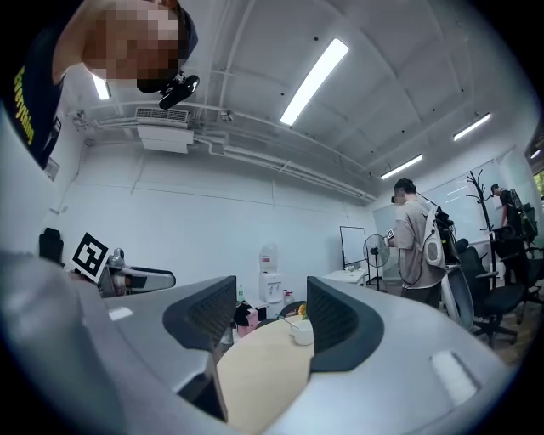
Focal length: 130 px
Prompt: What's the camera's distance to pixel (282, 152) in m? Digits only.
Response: 2.86

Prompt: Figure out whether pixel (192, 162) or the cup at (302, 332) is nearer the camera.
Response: cup at (302, 332)

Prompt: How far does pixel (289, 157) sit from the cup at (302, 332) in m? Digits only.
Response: 3.11

